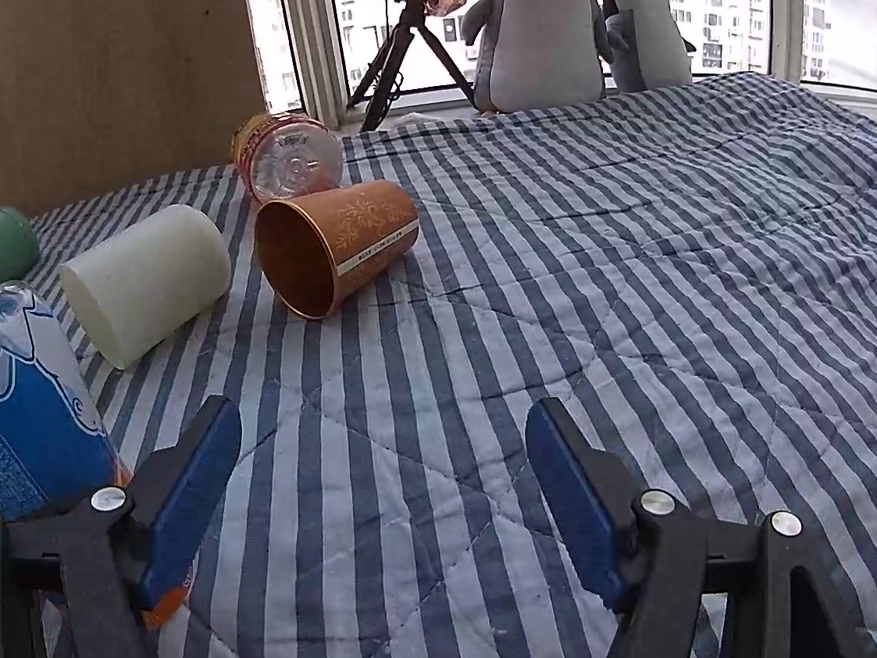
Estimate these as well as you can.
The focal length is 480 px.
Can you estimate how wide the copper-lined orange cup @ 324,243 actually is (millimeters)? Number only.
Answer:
60
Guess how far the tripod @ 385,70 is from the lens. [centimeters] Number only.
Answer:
52.8
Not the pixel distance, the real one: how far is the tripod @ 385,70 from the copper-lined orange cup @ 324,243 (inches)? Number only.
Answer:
14.2
